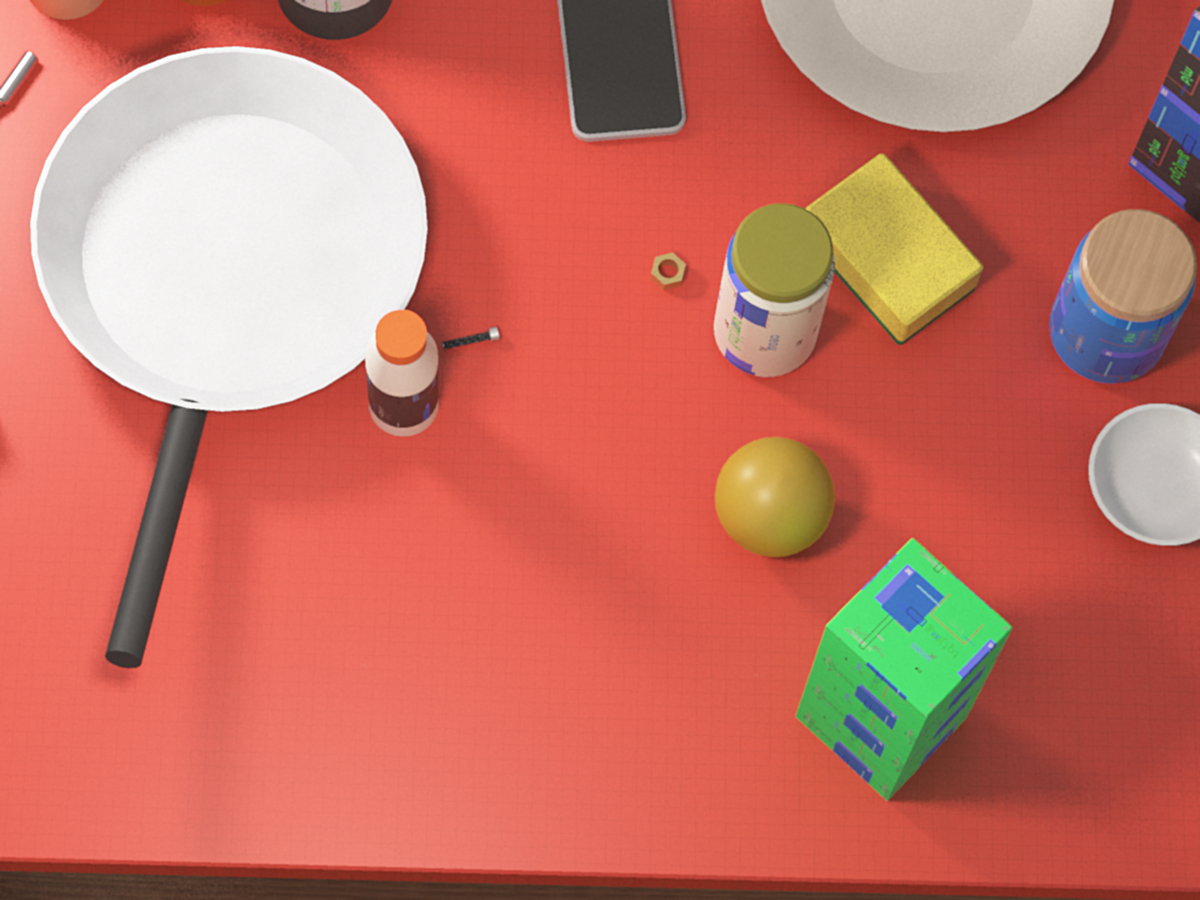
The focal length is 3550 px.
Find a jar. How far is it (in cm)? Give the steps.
Location: (774, 290)
Edge pixels: (723, 276), (825, 303)
Size in the image = sqrt((825 - 723)^2 + (303 - 276)^2) = 106 px
Physical size: about 6.2 cm
Distance = focal length * physical size / size in the image = 3550 * 6.2 / 106 = 207.6 cm
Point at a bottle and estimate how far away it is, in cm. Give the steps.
Location: (402, 374)
Edge pixels: (366, 373), (437, 372)
Size in the image = sqrt((437 - 366)^2 + (373 - 372)^2) = 71 px
Physical size: about 4.2 cm
Distance = focal length * physical size / size in the image = 3550 * 4.2 / 71 = 210.0 cm
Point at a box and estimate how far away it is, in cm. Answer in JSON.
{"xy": [900, 668], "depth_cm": 192.9}
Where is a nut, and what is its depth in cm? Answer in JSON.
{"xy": [672, 262], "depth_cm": 220.3}
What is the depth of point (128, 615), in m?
2.046
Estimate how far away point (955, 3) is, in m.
2.272
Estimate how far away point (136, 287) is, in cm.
218.6
